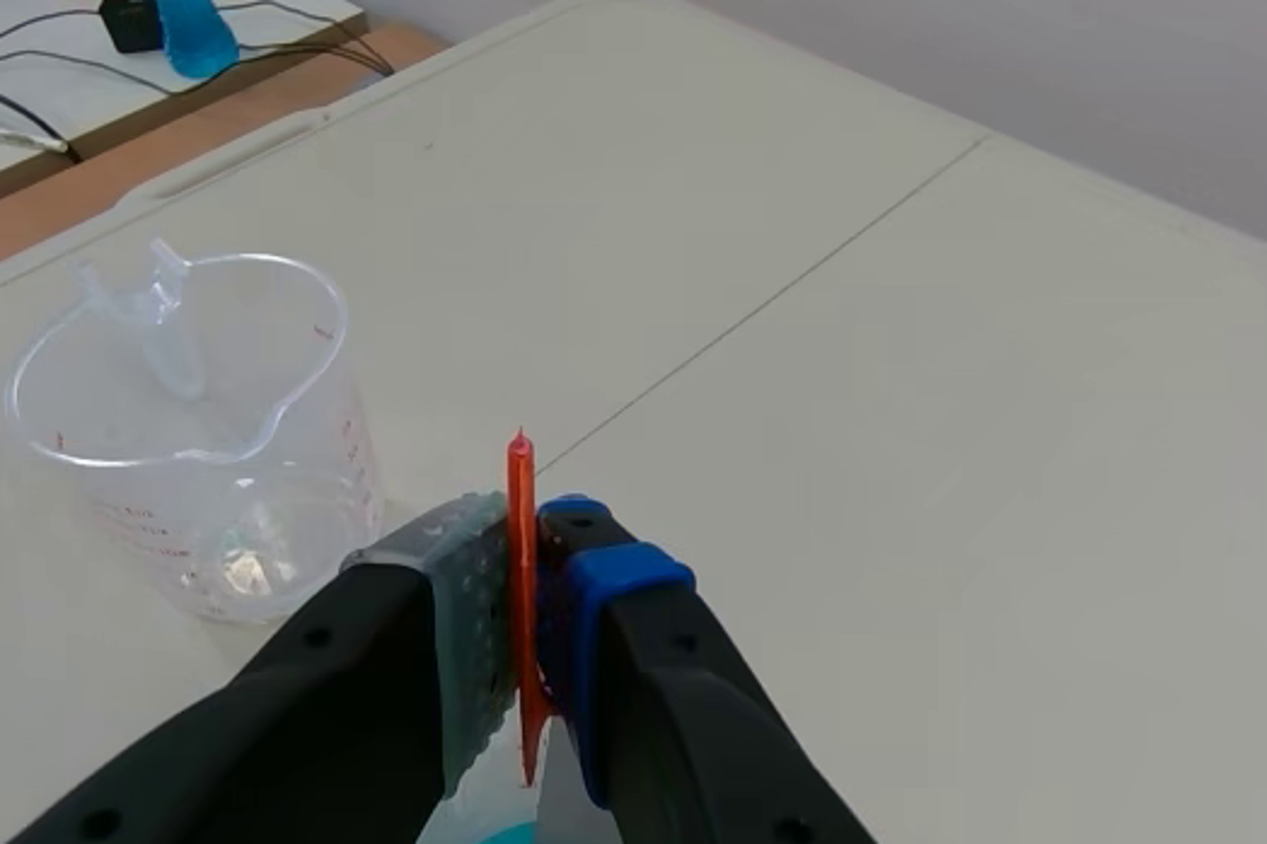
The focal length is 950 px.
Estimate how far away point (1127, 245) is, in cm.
41.8
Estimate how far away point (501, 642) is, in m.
0.12
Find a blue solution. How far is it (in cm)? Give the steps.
Position in the image: (201, 44)
Edge pixels: (164, 39), (218, 12)
Size in the image = √((218 - 164)² + (39 - 12)²) = 60 px
Actual size ≈ 5.9 cm
Distance from the camera = focal length · actual size / size in the image = 950 · 5.9 / 60 = 93.4 cm
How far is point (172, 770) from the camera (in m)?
0.07
